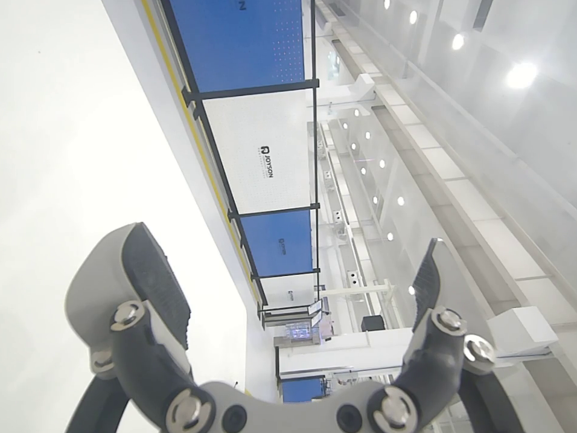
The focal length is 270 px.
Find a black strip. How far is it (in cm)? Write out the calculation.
Pixel: (305, 84)
Opposite edges: (190, 98), (319, 83)
Size in pixels = √((319 − 190)² + (98 − 83)²) = 130 px
Physical size ≈ 103.8 cm
Depth = focal length × physical size ÷ size in pixels = 270 × 103.8 ÷ 130 = 215.6 cm
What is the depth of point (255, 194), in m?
2.84
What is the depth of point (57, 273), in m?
0.24
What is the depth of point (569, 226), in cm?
291.1
